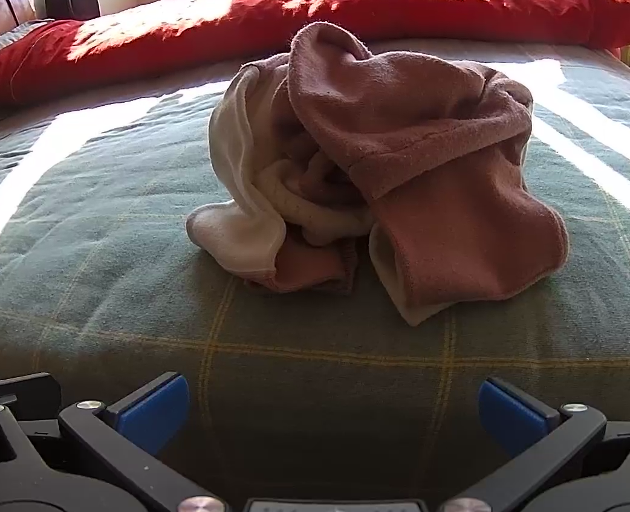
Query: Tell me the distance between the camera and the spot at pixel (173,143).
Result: 56.4 cm.
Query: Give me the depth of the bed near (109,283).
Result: 36.0 cm.
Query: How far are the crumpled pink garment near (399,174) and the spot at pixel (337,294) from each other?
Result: 9.3 cm.
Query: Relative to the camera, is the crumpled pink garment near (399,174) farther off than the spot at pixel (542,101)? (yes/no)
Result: No.
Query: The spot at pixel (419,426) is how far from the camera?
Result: 26.3 cm.
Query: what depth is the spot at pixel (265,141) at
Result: 32.1 cm.
